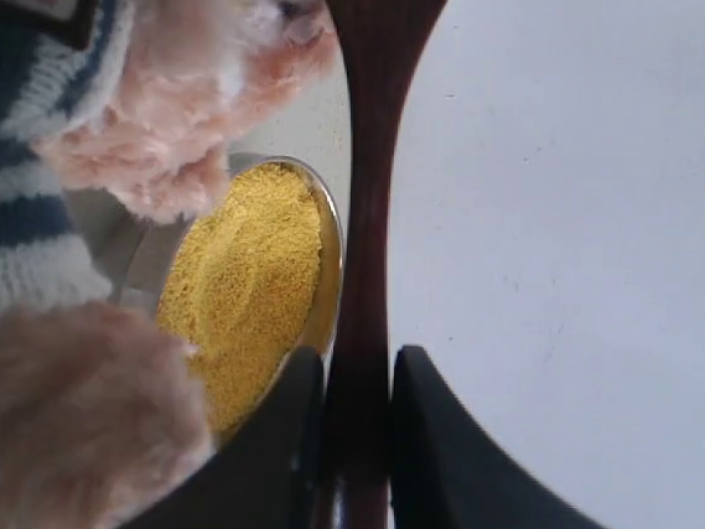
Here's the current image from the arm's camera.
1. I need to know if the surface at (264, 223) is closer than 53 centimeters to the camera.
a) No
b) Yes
b
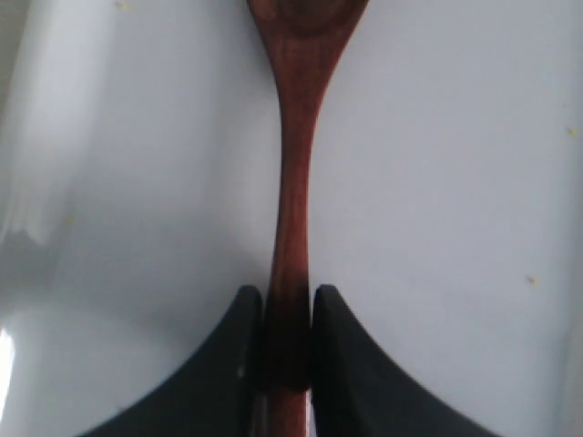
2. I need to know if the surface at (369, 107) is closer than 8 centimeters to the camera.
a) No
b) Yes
a
